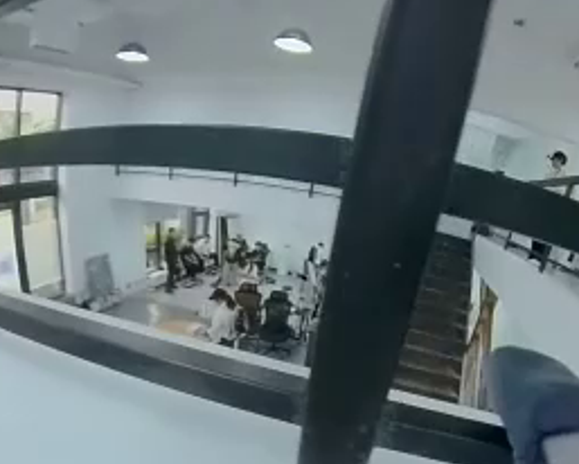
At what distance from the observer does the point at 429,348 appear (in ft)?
12.996

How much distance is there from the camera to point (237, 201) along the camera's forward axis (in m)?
6.932

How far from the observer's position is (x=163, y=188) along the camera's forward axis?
748.2 cm

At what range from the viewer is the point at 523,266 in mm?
2884

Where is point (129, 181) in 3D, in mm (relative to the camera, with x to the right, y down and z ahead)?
(-3482, -1232, 7791)

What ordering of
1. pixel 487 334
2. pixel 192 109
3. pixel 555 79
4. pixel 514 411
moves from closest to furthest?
pixel 514 411, pixel 487 334, pixel 555 79, pixel 192 109

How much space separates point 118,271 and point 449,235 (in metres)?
7.394

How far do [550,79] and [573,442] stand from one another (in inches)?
264.34

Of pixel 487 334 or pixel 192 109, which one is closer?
pixel 487 334

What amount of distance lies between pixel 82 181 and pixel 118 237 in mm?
1609

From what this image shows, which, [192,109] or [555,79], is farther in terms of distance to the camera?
[192,109]

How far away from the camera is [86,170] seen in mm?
7284

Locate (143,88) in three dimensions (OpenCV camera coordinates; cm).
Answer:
(-310.3, -313.4, 754.9)

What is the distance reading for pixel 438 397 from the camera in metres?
3.425

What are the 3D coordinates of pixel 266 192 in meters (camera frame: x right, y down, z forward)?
(-0.420, -0.737, 6.739)

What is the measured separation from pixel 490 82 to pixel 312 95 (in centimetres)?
302.8

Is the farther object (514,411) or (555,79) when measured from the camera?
(555,79)

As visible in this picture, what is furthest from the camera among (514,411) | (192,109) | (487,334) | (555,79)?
(192,109)

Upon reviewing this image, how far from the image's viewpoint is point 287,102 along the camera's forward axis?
261.60 inches

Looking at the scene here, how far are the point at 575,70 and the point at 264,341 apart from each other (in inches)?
280.99

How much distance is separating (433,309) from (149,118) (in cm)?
691.7

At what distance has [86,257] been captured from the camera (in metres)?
7.413

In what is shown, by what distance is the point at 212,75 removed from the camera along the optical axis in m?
6.960
